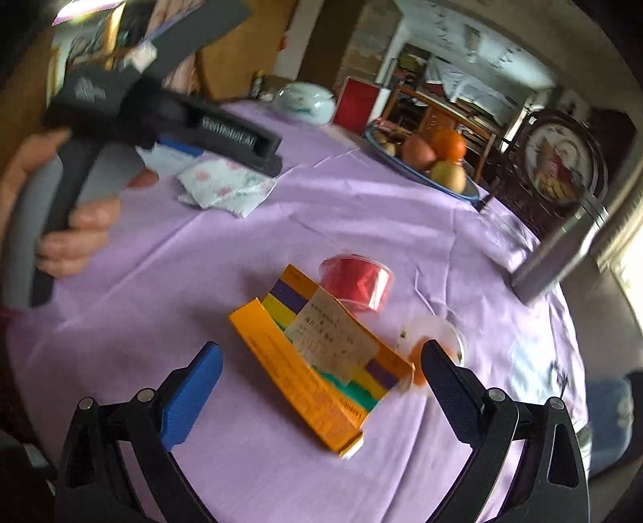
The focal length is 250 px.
Is the point at 447,339 less than 30 cm out from the lens?
=> Yes
From where the camera stands, is the point at 336,480 or the point at 425,454 closer?
=> point at 336,480
The point at 484,283 vs the point at 306,322, which is nearer the lens?
=> point at 306,322
Depth estimate for the point at 344,348, please. Measure in centimeters. Round it. Leave out the unit.
=> 15
Is the point at 439,465 more than 6 cm from where the picture was taken?
=> Yes
How long would a straight line from the point at 439,465 to the point at 344,348 be in centimeters? Round it. Leave out the unit.
=> 12
